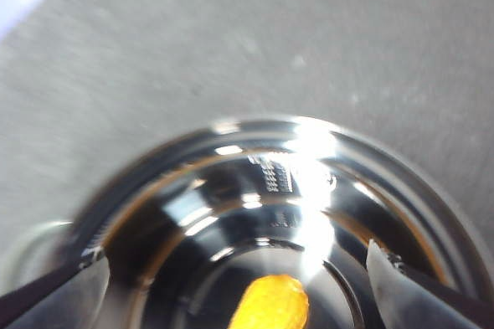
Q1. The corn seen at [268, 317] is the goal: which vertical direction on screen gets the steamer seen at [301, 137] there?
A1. down

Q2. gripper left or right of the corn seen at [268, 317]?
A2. left

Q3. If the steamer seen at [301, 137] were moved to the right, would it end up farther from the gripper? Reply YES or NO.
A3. YES

